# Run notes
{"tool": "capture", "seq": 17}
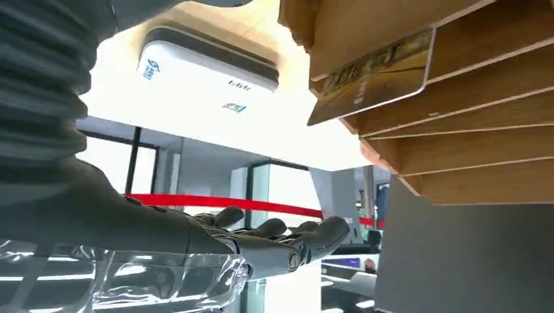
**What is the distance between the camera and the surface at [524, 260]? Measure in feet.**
0.7

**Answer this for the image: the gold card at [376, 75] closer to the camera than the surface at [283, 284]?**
yep

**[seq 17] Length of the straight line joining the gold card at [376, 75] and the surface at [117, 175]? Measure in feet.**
10.8

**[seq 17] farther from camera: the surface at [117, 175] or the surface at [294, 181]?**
surface at [294, 181]

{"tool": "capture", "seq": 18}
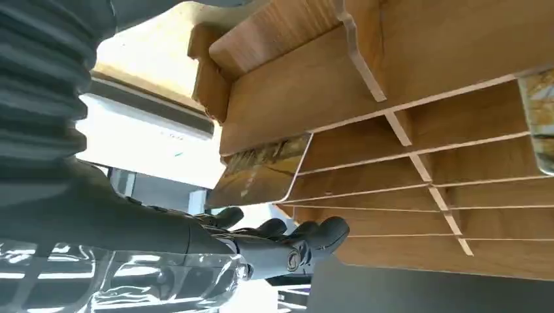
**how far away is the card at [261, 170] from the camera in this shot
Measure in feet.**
0.4

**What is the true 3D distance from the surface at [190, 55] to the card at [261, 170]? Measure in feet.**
0.3

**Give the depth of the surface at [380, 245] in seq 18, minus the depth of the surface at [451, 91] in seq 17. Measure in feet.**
0.2

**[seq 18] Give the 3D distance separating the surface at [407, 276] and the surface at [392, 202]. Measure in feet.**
0.5

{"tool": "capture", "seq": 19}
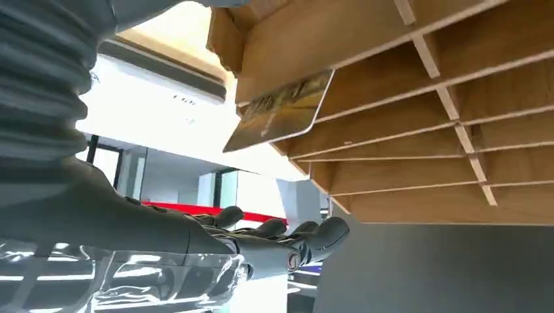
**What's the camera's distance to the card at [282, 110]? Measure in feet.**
0.4

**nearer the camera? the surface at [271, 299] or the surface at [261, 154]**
surface at [261, 154]

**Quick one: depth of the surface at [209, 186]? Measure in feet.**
13.7

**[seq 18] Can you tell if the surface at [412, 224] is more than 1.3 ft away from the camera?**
nope

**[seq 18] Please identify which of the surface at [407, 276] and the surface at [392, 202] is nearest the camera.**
surface at [392, 202]

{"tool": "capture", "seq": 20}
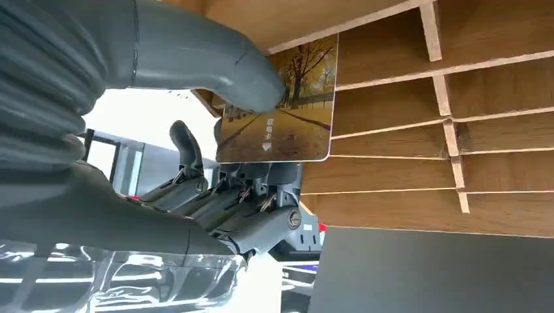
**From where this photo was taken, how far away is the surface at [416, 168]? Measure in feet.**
0.6

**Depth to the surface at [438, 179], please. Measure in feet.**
0.5

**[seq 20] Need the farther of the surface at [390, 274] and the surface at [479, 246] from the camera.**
surface at [390, 274]

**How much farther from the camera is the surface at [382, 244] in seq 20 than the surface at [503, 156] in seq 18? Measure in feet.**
0.5

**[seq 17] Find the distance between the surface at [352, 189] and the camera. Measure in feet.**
5.3

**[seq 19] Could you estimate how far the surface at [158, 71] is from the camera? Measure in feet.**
0.8

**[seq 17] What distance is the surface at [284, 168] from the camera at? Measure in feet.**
12.6

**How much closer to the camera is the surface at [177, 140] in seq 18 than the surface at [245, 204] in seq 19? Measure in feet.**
11.1

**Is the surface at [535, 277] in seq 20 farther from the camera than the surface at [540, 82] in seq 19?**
yep

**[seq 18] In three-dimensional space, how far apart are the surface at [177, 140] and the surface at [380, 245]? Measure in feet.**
0.7

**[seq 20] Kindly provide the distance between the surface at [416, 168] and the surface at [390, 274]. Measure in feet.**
0.4

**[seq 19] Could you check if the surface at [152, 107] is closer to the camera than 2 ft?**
yep

